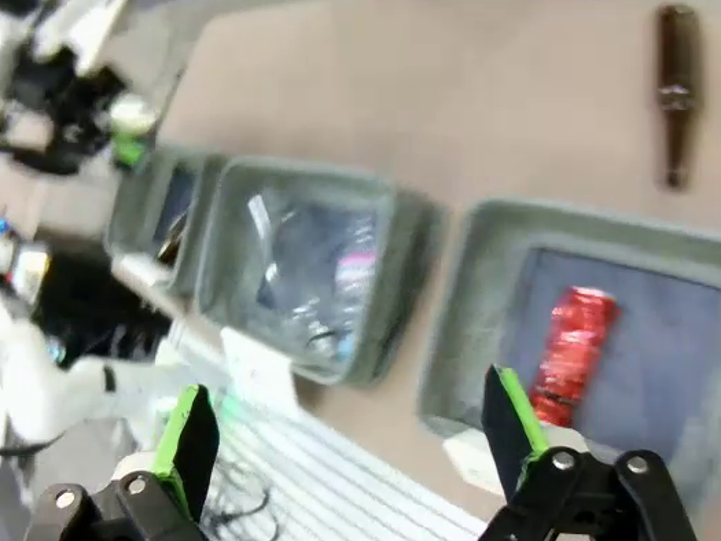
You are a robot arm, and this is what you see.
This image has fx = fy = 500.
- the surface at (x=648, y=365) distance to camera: 0.40 m
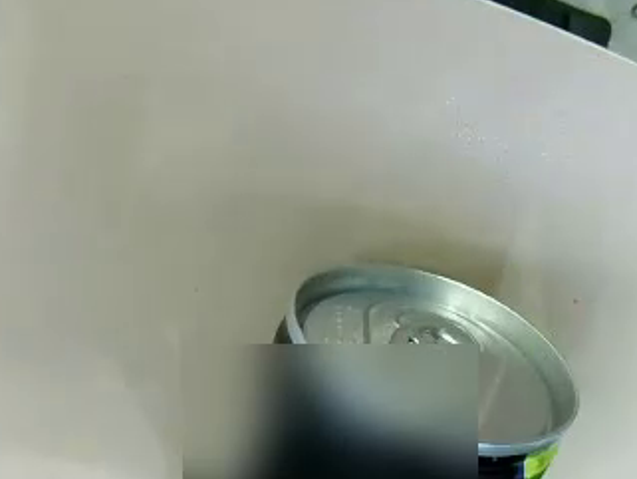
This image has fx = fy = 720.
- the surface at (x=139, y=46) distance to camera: 0.12 m
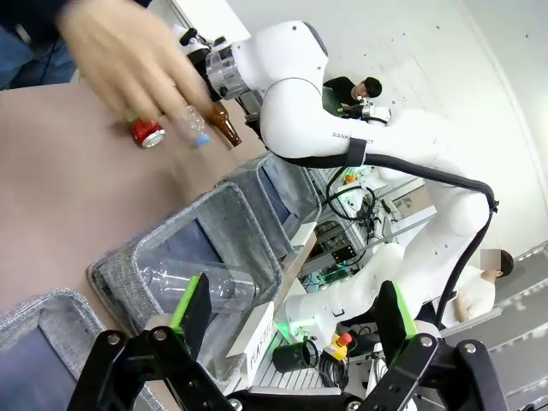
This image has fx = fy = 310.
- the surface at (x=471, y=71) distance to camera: 2.99 m
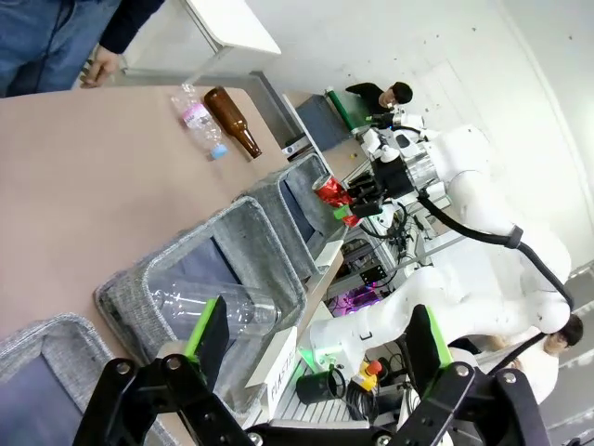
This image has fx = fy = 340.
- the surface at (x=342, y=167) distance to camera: 1.98 m
